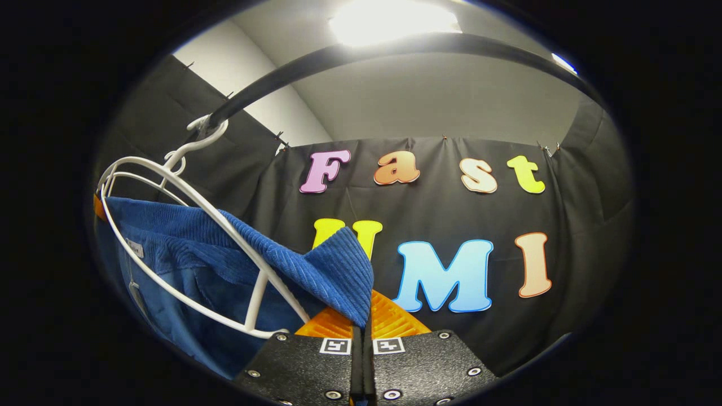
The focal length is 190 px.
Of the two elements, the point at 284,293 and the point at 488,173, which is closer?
the point at 284,293

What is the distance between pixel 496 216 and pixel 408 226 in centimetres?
34.6

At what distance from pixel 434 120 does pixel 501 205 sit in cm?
181.7

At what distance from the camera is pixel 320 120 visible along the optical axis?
7.515 feet

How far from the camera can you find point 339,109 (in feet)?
6.693

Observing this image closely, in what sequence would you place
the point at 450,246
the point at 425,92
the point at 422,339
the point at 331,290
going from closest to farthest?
the point at 422,339, the point at 331,290, the point at 450,246, the point at 425,92

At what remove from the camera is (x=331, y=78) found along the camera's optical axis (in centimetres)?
154.2

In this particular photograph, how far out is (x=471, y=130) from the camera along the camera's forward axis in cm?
179.9

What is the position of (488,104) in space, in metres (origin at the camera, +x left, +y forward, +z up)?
(-1.389, 1.312, 1.301)

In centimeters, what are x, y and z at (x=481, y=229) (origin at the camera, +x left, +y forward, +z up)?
(-41.7, 53.4, -8.9)

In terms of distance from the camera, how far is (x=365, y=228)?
2.229 feet

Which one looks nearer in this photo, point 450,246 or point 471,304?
point 471,304

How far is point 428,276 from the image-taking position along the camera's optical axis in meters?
0.499

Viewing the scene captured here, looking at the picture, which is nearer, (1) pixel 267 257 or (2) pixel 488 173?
(1) pixel 267 257

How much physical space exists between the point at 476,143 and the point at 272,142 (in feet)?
4.238

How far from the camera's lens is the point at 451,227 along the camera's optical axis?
578mm

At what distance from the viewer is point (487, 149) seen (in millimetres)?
706

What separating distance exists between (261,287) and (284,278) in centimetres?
2.0

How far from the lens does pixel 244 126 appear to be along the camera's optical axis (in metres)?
0.900

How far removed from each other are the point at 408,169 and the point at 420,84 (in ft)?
4.866

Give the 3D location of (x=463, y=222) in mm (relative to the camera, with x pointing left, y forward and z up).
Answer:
(-359, 574, -61)

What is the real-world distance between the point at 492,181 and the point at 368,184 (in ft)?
1.822

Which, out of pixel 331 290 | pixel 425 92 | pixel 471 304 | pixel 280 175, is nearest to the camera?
pixel 331 290
